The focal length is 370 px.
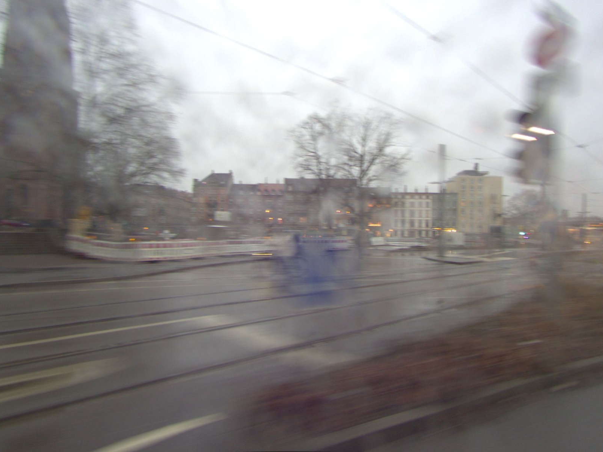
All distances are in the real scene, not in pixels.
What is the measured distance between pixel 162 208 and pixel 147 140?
10.4 m

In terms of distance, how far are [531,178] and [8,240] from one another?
26473 millimetres

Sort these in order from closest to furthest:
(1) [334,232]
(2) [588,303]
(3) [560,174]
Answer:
1. (1) [334,232]
2. (3) [560,174]
3. (2) [588,303]

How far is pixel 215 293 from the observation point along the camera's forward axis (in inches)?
980

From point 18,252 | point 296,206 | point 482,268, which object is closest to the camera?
point 296,206

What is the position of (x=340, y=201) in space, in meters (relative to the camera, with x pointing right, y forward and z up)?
(0.30, 2.89, 0.18)

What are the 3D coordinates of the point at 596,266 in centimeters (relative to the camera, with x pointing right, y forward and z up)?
(608, 784, -81)

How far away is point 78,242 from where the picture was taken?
21610 mm

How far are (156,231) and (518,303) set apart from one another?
1820cm

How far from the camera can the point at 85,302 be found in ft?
68.8

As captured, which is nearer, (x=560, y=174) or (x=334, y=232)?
(x=334, y=232)

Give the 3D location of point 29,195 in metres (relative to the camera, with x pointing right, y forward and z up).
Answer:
(-56.60, 75.47, 6.07)

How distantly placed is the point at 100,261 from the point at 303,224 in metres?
21.9

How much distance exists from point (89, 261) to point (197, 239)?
6213 millimetres

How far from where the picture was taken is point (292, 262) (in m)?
3.13

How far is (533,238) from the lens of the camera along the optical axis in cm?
1834

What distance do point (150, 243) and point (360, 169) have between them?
44.5 metres

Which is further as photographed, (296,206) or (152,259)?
(152,259)

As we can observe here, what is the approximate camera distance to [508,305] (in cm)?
599

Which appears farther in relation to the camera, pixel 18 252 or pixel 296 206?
pixel 18 252

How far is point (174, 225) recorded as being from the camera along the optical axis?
20.7 metres

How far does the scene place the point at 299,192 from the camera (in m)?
3.00

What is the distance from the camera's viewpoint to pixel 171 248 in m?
20.7
